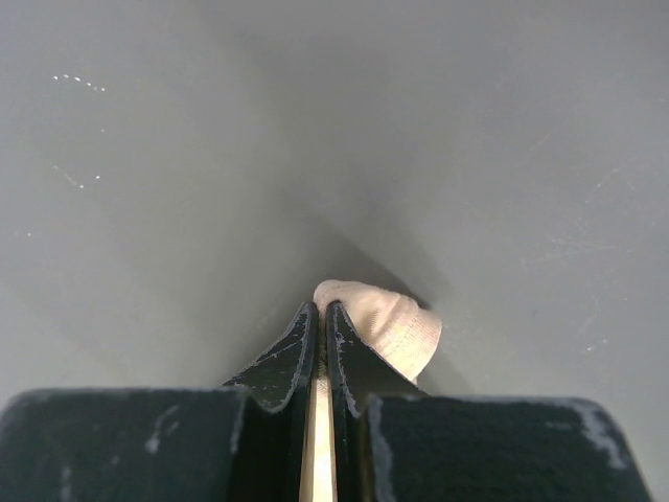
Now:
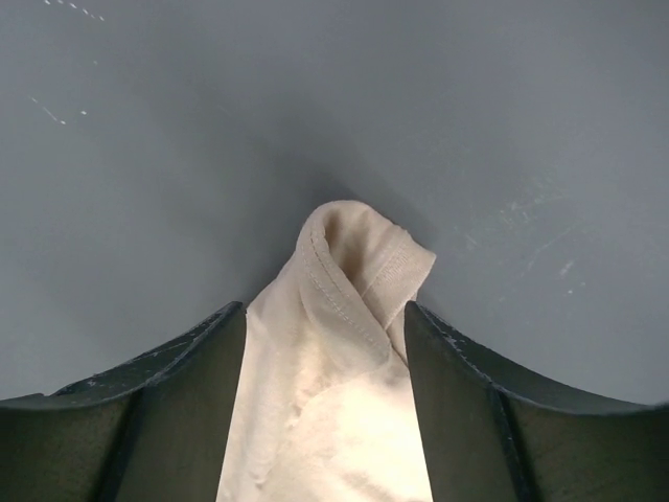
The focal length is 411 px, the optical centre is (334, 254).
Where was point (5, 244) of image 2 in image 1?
[48, 293]
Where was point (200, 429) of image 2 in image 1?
on the gripper
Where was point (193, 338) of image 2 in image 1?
on the gripper
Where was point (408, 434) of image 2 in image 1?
hidden
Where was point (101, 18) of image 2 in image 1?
[103, 90]
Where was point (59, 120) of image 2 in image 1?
[78, 186]
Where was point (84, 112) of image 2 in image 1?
[97, 177]
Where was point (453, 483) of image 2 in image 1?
on the gripper
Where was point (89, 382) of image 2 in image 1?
on the gripper
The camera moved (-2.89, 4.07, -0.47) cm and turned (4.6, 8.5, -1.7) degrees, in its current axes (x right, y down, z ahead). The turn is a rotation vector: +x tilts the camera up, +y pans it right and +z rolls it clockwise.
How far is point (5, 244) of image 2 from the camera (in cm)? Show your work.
Same point in image 1: (48, 293)
Lens distortion: small
Corrected for the turn = (48, 293) rotated by (-4.6, -8.5, 1.7) degrees = (-60, 323)
Disparity in y = 323 - 244 = 79 px
Pixels from centre = 323 - 254 = 69 px
Depth = (focal length * move down - pixels from centre * move ahead) / disparity = (411 * 4.07 - 69 * (-0.47)) / 79 = (1672.77 - (-32.43)) / 79 = 1705.2 / 79 = 21.6 cm
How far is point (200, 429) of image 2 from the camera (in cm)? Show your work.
Same point in image 1: it moves with the camera, so can't triangulate
Depth by eye ≈ 9.4 cm
